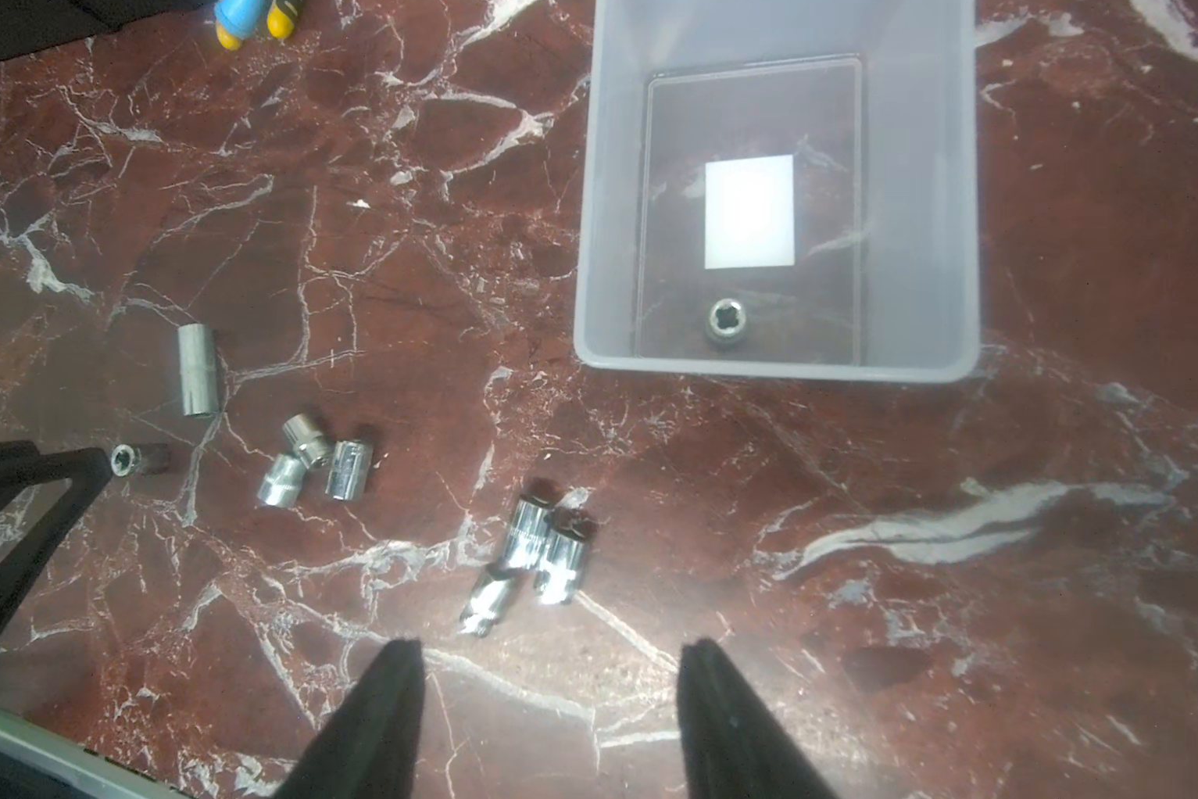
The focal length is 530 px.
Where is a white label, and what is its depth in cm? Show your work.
Location: (749, 188)
Edge pixels: (747, 159), (749, 266)
Size in the image = sqrt((749 - 747)**2 + (266 - 159)**2) = 107 px
True size ~ 4.5 cm
Depth = focal length * true size / size in the image = 530 * 4.5 / 107 = 22.3 cm
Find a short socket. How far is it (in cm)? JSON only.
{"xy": [353, 452], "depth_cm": 25.4}
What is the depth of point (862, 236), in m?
0.21
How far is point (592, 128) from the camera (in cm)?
17.7
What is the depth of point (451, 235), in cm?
27.0
